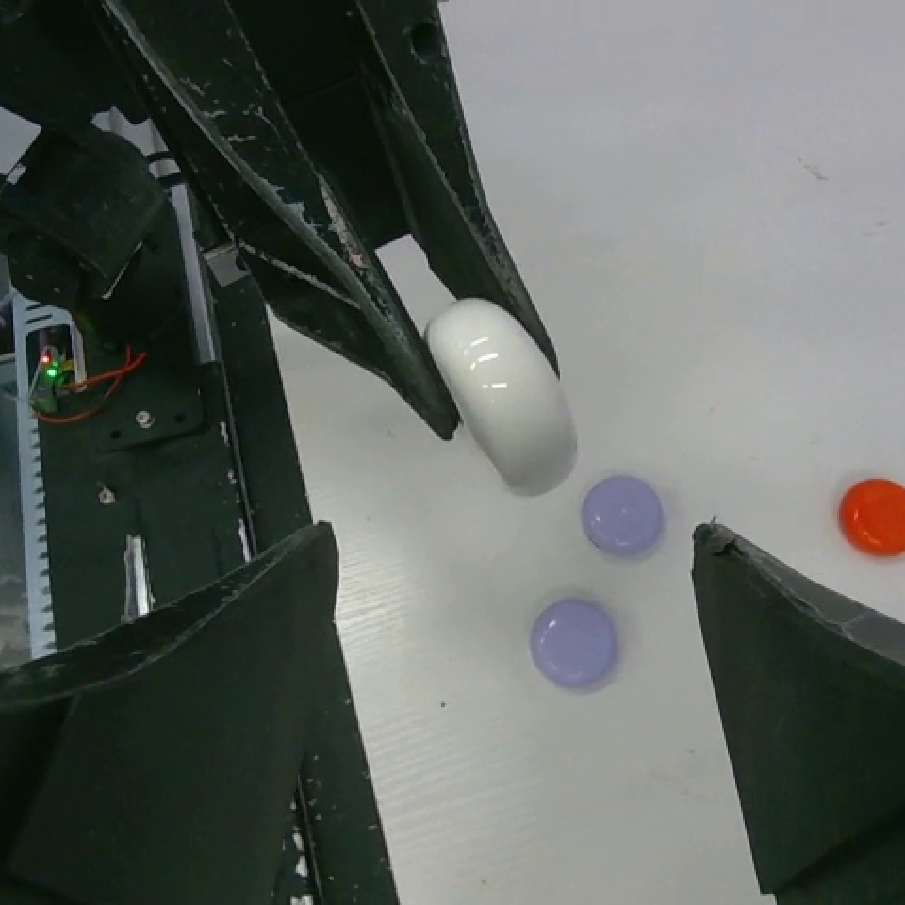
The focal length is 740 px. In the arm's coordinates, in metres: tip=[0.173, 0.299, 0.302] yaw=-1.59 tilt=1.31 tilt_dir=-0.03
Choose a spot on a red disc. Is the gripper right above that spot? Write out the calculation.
Red disc: at (877, 510)
Where the gripper would land: (499, 697)
Offset right in the image ≈ 0.230 m
Offset up in the image ≈ 0.106 m
Image right, in the arm's axes = (cos(yaw), sin(yaw)) = (cos(-1.59), sin(-1.59)) = (-0.019, -1.000)
Image up, in the arm's axes = (-sin(yaw), cos(yaw)) = (1.000, -0.019)
Move = offset right × image right + offset up × image up = 0.230 × (-0.019, -1.000) + 0.106 × (1.000, -0.019) = (0.102, -0.232) m
Goal = tip + move = (0.173, 0.299) + (0.102, -0.232) = (0.275, 0.067) m
Distance to move = √(0.102² + (-0.232)²) = 0.253 m
Lined up (within 0.02 m)? 0.253 ≥ 0.02, so no
